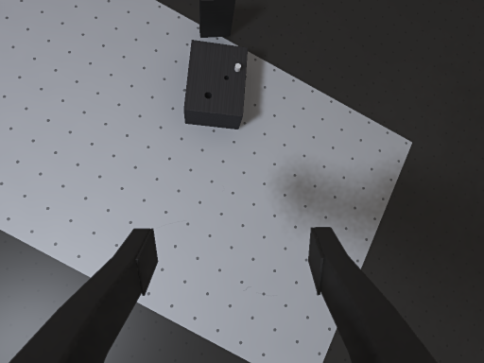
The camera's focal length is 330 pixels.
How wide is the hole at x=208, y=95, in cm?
0.8

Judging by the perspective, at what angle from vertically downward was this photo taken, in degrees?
14

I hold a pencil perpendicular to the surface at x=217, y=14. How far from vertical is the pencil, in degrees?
90

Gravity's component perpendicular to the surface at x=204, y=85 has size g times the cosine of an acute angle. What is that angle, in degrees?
0

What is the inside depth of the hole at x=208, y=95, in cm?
1.1

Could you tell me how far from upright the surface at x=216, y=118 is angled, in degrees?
0

